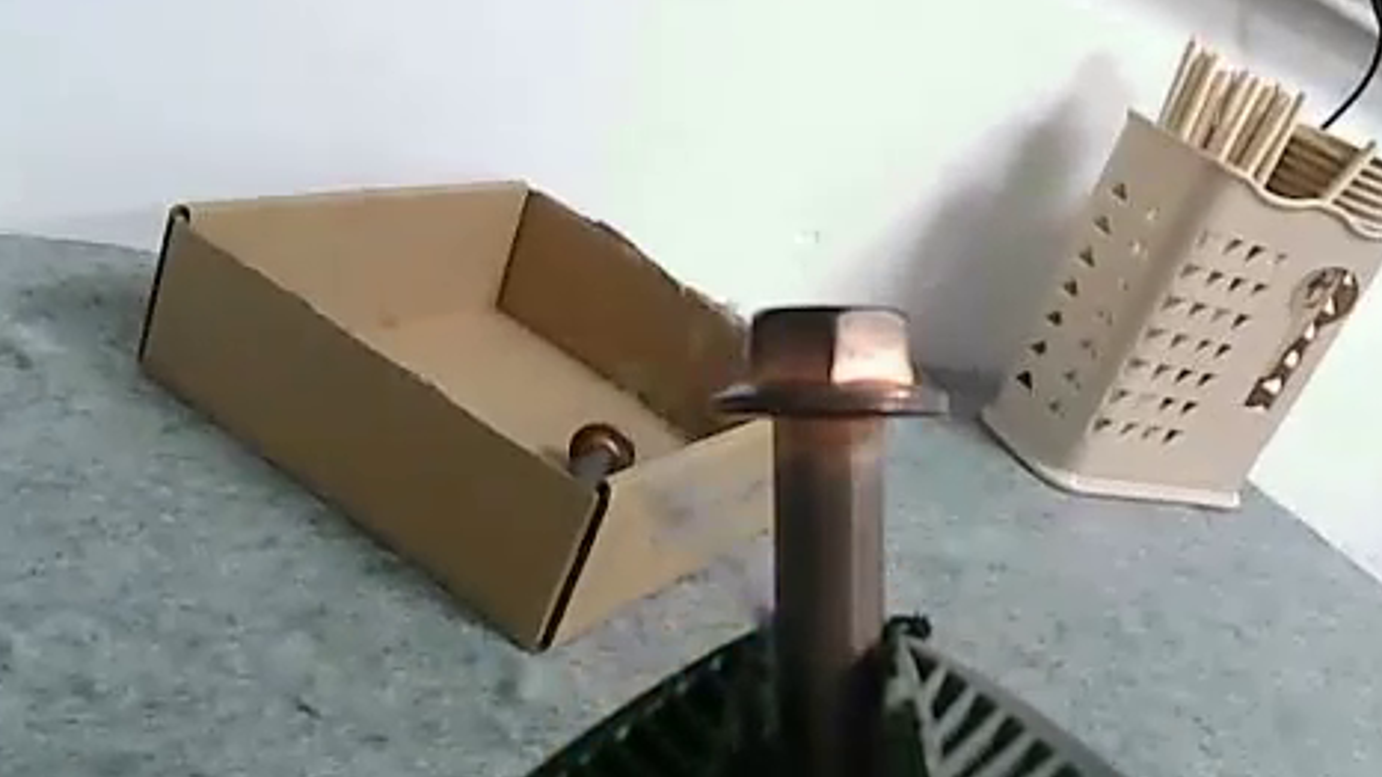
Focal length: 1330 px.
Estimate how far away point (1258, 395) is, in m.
0.627
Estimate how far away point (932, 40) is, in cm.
57.3
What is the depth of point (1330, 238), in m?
0.578
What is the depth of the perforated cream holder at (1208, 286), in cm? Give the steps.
True span ≈ 15.7 cm
Opposite edges: (1100, 493), (1260, 182)
Span in the image = √((1260 - 1100)² + (493 - 182)²) = 350 px
Distance = focal length × true span / span in the image = 1330 × 15.7 / 350 = 59.7 cm
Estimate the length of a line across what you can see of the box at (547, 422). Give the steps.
True span ≈ 17.1 cm
Opposite edges: (242, 202), (723, 550)
Span in the image = √((723 - 242)² + (550 - 202)²) = 594 px
